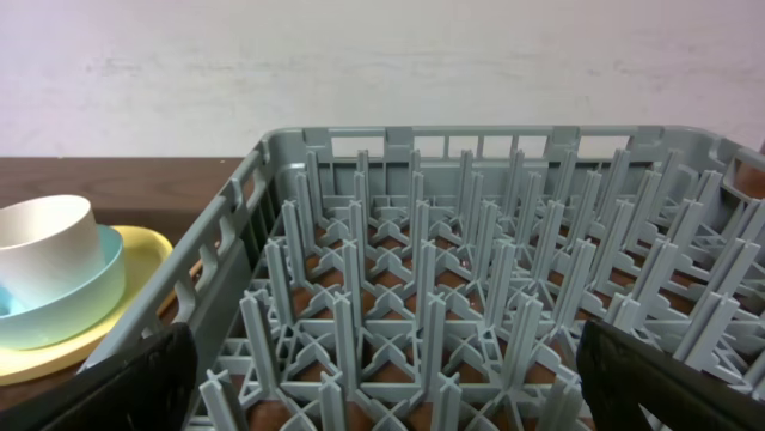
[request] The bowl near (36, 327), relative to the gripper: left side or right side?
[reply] Left.
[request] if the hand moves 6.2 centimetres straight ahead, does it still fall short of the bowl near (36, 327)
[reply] Yes.
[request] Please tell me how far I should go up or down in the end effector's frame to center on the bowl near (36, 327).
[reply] Down: 11.9 centimetres.
